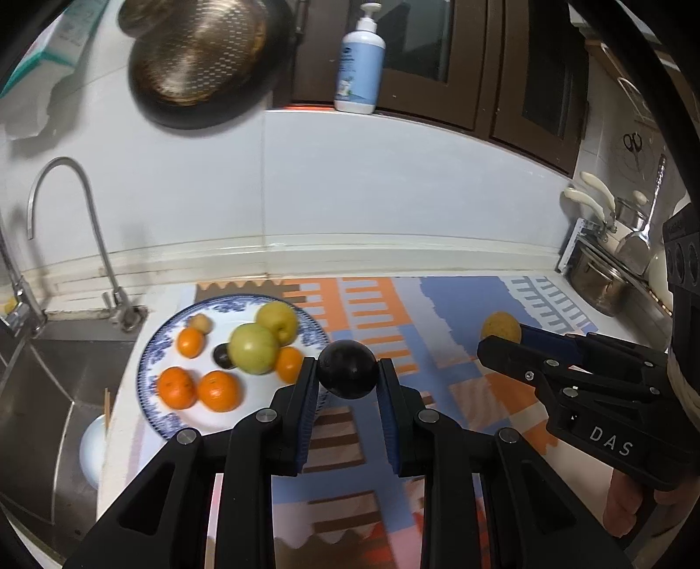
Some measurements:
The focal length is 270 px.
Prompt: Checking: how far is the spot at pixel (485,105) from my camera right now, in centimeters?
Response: ~36.9cm

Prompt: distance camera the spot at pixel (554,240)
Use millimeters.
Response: ~532mm

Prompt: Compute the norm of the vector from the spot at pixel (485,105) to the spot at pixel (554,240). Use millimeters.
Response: ~384mm

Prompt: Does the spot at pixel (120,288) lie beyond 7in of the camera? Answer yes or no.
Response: yes

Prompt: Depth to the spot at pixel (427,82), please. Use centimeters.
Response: ~33.7cm

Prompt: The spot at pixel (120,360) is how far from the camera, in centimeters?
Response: ~25.3cm

